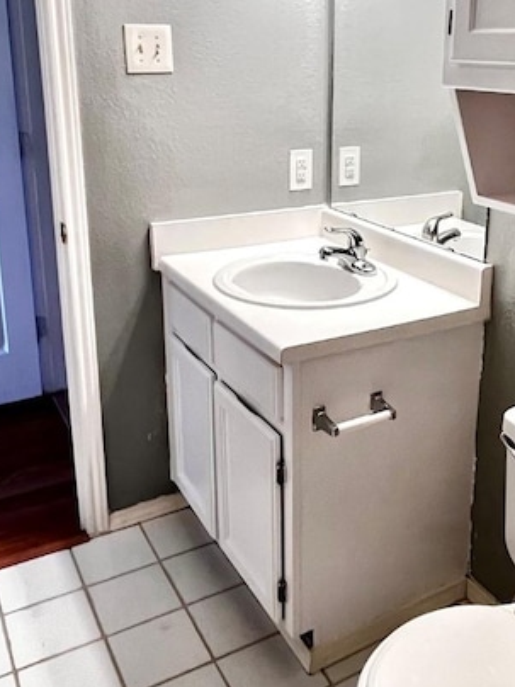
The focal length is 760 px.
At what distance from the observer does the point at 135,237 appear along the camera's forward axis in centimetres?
209

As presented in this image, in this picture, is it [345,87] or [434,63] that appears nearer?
[434,63]

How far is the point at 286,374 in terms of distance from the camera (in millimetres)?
1504

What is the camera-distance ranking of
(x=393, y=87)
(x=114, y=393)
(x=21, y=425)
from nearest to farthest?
(x=393, y=87)
(x=114, y=393)
(x=21, y=425)

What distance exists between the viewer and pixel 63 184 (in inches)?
77.0

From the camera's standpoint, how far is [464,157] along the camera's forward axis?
1.41 m

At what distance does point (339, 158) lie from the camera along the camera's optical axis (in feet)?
7.13

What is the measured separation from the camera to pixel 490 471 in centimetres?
180

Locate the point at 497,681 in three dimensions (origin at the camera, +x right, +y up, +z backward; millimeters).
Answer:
(389, -536, -1257)

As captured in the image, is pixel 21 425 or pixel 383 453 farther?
pixel 21 425

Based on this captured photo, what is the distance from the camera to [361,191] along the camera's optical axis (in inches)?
83.1

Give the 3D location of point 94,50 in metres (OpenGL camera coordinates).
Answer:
(-0.40, 0.73, -1.87)

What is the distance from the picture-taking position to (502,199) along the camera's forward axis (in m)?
1.39

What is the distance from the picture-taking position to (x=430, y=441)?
1.73 meters

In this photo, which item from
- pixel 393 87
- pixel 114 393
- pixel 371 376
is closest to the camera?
pixel 371 376

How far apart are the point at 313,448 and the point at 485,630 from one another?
46cm

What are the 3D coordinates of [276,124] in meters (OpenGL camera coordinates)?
(0.05, 0.63, -2.13)

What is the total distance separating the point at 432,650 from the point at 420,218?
1001mm

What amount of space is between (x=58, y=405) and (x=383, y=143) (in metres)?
1.68

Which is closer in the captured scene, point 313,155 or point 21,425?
point 313,155

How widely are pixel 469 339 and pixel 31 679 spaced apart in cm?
122

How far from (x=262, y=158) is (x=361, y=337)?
0.83m

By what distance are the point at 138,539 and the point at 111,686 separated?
1.67 feet
